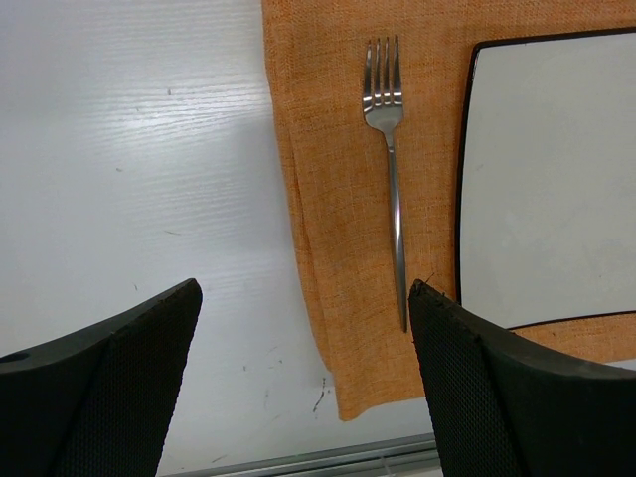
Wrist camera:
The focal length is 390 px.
how far forward along the gripper's axis is the silver fork at <383, 109> relative to the finger tips
(in mm) No need to be exact. Return JSON. -> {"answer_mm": 148}
Is the silver fork at <383, 109> right of the gripper or left of it? Return JSON. -> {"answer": "right"}
